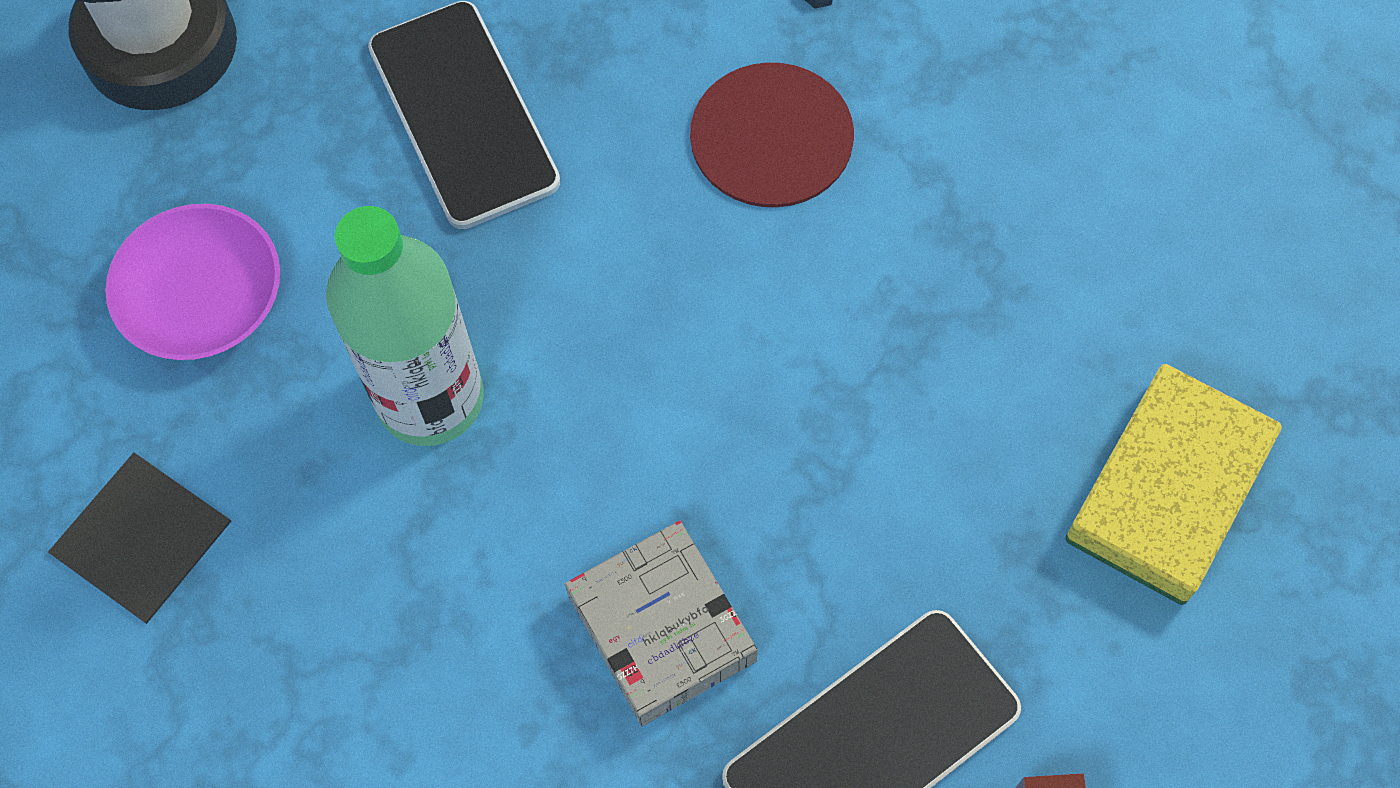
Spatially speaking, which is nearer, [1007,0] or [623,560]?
[623,560]

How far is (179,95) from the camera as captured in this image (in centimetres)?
109.9

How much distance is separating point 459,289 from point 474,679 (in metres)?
0.232

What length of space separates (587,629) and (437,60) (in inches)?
14.64

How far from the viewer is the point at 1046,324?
1048mm

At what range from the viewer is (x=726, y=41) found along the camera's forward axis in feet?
3.692

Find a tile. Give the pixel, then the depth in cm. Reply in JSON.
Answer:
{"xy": [139, 537], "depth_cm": 100.2}

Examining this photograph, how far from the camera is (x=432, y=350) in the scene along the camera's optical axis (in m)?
0.921

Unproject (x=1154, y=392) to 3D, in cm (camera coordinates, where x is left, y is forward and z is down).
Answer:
(-25.0, 100.1, -0.1)

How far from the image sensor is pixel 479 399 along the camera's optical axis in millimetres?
1024

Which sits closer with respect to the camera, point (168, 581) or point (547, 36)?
point (168, 581)

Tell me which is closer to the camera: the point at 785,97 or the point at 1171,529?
the point at 1171,529

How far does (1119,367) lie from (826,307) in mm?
170

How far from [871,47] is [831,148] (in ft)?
0.258

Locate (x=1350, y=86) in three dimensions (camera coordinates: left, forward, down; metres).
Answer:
(-0.396, 1.107, -0.187)

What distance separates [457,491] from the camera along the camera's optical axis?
1.013 metres

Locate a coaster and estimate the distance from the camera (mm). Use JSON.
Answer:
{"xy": [772, 134], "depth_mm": 1095}

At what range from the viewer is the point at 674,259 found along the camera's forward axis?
106.7 cm

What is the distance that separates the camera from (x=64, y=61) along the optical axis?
112.6 centimetres
